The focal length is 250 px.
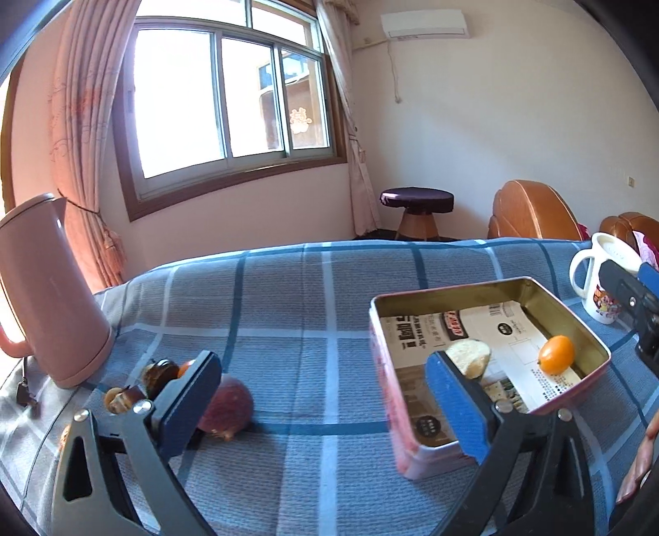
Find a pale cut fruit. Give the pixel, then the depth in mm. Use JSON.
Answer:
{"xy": [470, 357], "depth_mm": 151}

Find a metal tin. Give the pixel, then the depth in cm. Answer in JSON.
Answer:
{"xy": [453, 288], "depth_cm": 22.3}

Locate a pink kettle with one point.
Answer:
(50, 288)

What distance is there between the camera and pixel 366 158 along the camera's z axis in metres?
2.26

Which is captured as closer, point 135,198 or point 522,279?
point 522,279

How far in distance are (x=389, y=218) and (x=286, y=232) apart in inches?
48.51

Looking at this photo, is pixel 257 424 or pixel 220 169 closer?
pixel 257 424

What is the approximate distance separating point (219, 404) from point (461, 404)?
0.14m

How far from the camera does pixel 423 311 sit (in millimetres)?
237

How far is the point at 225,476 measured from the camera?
124mm

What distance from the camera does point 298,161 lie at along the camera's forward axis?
160.0 cm

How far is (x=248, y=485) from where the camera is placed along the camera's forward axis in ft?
0.39

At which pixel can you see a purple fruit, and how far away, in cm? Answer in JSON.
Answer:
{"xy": [231, 406], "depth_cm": 14.3}

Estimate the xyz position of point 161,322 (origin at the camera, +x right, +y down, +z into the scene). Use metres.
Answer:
(-0.203, 0.050, 0.269)

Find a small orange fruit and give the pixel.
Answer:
[556,355]

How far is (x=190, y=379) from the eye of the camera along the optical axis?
8.4 cm

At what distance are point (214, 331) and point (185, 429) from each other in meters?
0.20

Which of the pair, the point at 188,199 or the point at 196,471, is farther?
the point at 188,199

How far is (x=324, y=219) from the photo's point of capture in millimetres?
1975

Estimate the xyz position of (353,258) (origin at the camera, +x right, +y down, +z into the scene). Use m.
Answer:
(0.035, -0.027, 0.281)

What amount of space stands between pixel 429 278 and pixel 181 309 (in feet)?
0.96

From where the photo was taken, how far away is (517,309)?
0.759ft
